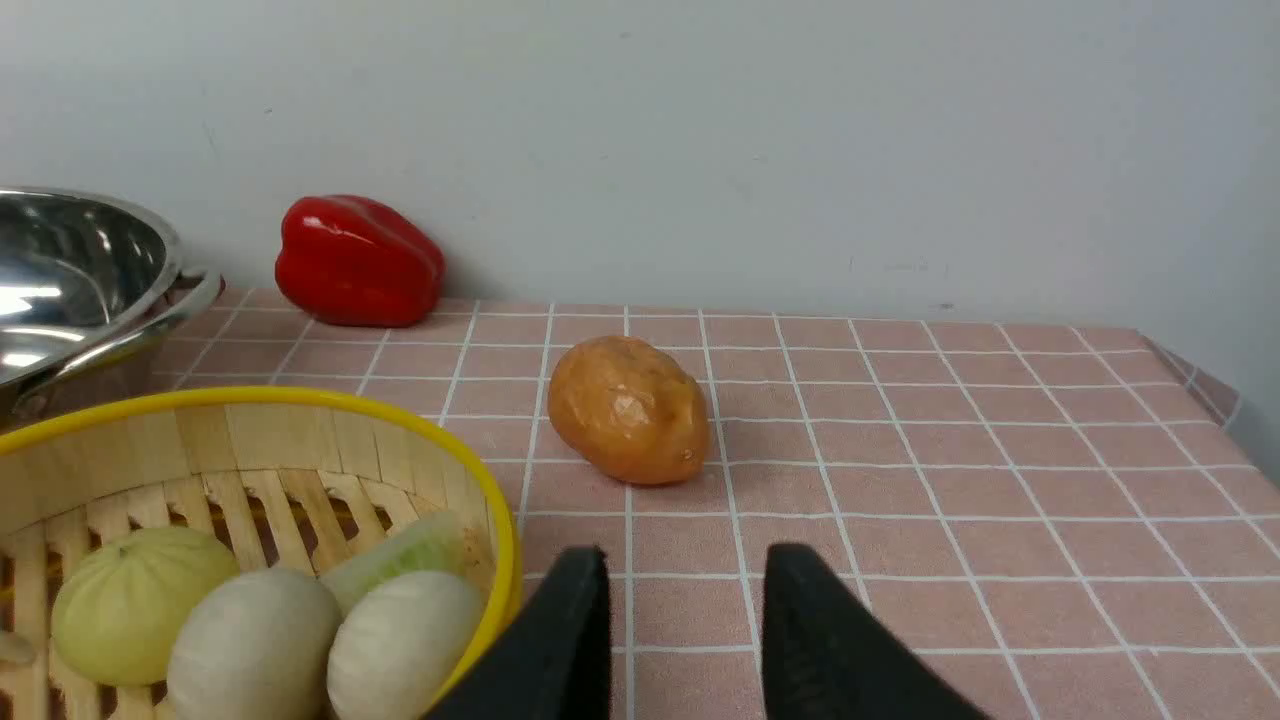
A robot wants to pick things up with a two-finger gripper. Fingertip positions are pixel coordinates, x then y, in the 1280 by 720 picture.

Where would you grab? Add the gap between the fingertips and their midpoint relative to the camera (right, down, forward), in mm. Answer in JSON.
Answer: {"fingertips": [[532, 422], [714, 416]], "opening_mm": 85, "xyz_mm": [-16, 20, 419]}

